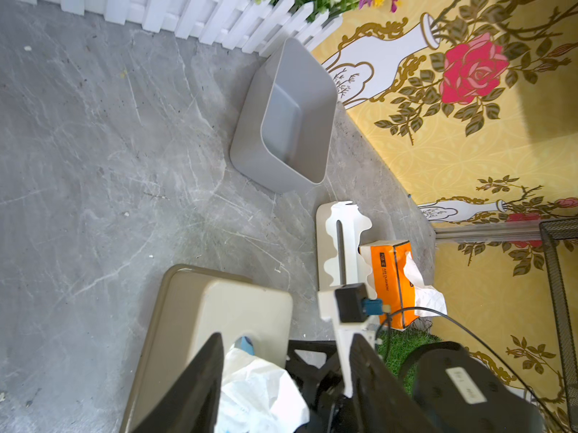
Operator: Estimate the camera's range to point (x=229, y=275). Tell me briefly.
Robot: From the lens, point (x=229, y=275) is about 13.0 inches away.
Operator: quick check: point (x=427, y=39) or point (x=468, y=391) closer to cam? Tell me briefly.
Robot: Point (x=427, y=39) and point (x=468, y=391) differ in depth, and the closer of them is point (x=468, y=391).
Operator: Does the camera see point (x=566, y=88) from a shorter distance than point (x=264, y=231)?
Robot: No
